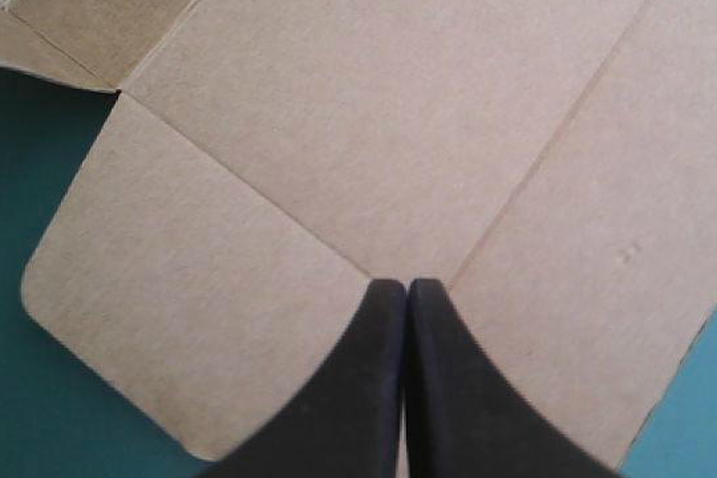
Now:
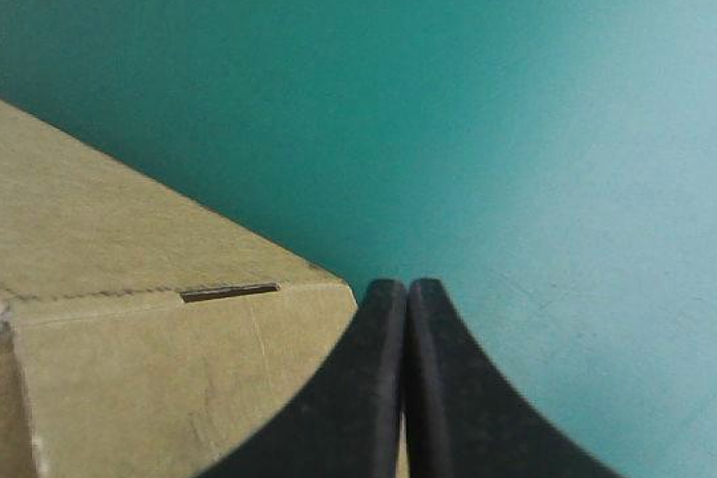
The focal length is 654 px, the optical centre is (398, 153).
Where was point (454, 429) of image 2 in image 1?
on the gripper
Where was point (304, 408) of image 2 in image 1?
on the gripper
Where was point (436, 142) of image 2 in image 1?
out of view
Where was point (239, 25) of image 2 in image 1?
out of view
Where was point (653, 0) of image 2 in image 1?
out of view
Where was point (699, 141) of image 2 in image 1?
out of view
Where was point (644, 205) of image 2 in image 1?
out of view
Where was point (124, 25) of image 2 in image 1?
out of view
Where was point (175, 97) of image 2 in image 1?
out of view
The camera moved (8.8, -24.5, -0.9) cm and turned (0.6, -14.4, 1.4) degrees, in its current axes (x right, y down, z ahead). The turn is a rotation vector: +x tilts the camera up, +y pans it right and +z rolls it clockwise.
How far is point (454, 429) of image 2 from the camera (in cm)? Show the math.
Match in image 1: it moves with the camera, so can't triangulate
Depth by eye ≈ 7.3 cm
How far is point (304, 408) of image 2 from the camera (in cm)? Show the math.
Match in image 1: it moves with the camera, so can't triangulate
Depth by eye ≈ 7.7 cm
